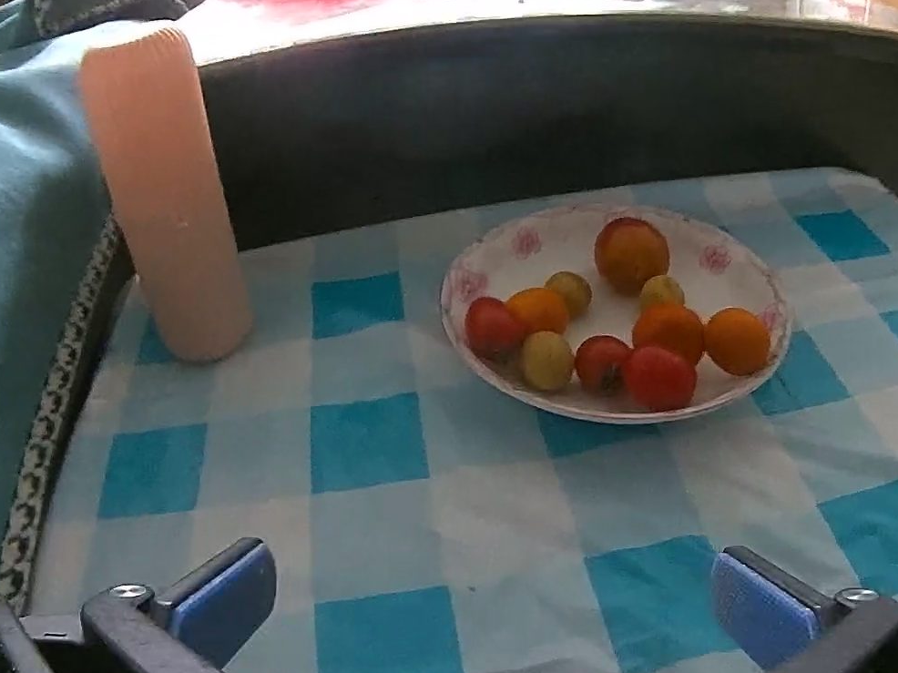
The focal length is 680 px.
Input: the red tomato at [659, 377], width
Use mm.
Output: 33 mm wide.
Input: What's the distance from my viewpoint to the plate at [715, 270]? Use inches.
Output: Somewhere near 14.9 in.
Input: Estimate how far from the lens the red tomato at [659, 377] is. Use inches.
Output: 11.6 in from the camera.
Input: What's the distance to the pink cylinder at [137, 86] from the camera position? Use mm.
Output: That's 253 mm.
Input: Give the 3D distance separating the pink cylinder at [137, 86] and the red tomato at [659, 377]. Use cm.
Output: Roughly 27.1 cm.
